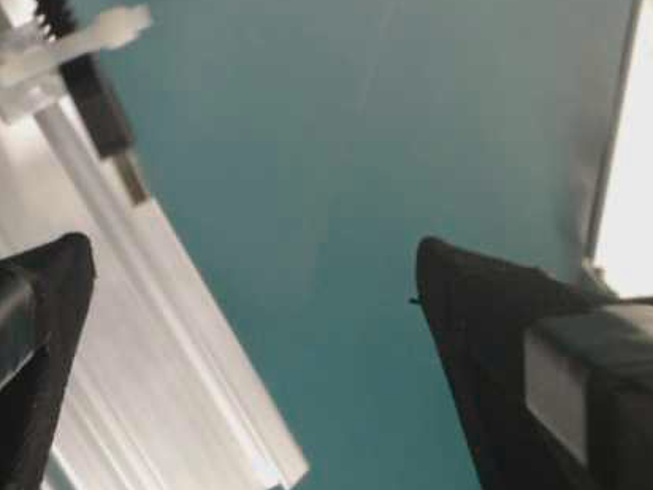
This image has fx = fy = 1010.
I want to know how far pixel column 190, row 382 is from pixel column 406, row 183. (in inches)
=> Estimated: 5.3 inches.
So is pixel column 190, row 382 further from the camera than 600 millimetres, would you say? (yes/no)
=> no
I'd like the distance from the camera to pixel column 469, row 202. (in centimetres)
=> Pixel column 469, row 202 sits about 38.6 centimetres away.
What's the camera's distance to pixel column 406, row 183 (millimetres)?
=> I'd estimate 364 millimetres.
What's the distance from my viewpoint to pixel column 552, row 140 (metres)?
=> 0.425 metres, roughly.
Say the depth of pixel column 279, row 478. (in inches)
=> Estimated at 10.8 inches.
